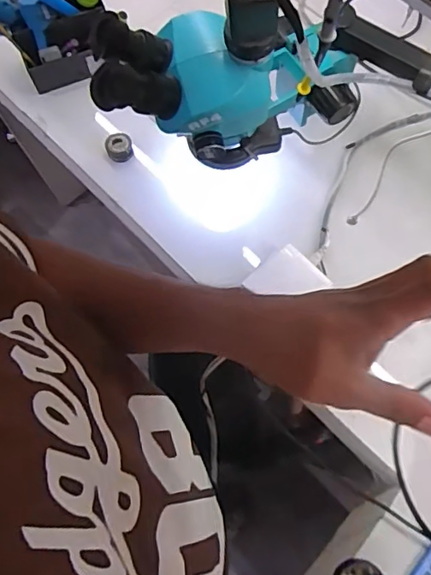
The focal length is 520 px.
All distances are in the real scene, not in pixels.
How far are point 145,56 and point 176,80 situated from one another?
0.039 m

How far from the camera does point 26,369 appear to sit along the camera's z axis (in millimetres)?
289

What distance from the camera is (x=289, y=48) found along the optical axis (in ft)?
1.925

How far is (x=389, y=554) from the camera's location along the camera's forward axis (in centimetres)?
64.7

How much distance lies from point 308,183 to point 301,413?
2.402ft

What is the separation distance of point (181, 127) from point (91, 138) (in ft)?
1.059

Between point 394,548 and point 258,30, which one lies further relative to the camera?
point 394,548

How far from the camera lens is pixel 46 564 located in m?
0.247

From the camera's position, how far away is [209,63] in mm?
479

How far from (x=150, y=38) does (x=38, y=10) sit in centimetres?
29.2

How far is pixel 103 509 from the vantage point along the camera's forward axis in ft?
1.014

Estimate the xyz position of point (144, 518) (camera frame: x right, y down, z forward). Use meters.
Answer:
(-0.042, 0.135, 0.353)

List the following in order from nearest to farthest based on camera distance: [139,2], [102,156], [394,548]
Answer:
1. [394,548]
2. [102,156]
3. [139,2]

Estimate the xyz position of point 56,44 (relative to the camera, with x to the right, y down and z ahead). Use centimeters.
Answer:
(-22.7, -34.6, 70.2)

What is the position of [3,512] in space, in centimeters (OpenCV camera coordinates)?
(-8.4, 8.7, 23.6)

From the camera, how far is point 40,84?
750 millimetres

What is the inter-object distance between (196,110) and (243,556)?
3.809 feet

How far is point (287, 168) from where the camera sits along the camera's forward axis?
827 millimetres

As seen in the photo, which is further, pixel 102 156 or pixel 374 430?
pixel 102 156

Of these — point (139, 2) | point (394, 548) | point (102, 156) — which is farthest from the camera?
point (139, 2)

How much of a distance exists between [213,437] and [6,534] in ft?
2.084

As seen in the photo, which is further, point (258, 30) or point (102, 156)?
point (102, 156)

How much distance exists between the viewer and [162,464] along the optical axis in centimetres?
40.1
